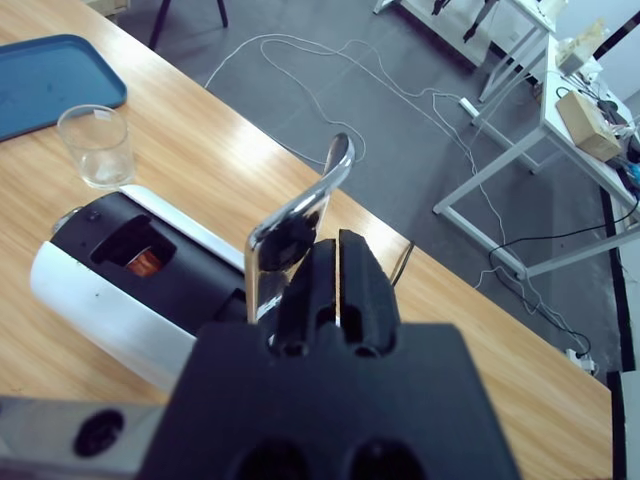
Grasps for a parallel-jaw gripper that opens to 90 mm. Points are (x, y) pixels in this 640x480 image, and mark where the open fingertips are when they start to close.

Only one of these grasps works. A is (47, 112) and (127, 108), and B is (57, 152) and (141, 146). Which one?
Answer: B

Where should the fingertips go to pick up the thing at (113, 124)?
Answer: [[55, 147], [139, 139]]

